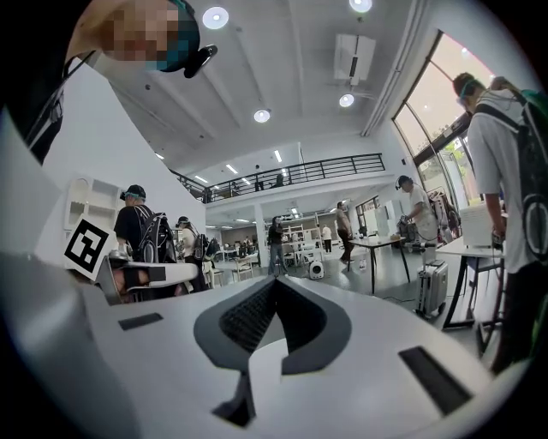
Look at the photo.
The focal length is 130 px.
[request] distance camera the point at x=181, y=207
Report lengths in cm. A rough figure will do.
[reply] Estimated at 246 cm.
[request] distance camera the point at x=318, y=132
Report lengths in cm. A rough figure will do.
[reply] Estimated at 479 cm.
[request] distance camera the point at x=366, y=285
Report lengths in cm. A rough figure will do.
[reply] Estimated at 179 cm.
